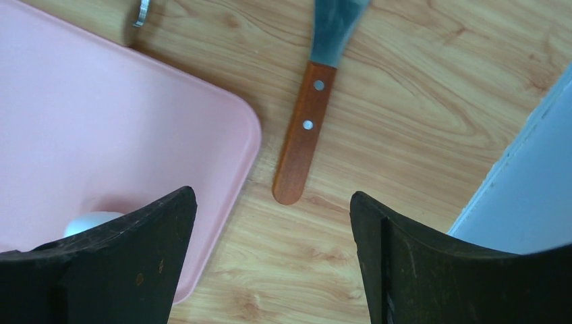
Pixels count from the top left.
how much further does the gripper need to advance to be level with the wooden handle seen at (303, 134)
77 mm.

Distance, please: fingertips to the rolling pin.
147 mm.

how far is the pink tray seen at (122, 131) away from the gripper tips
144 mm.

Test item: indicate whether the wooden handle seen at (303, 134) is located left or right of the gripper.
Right.

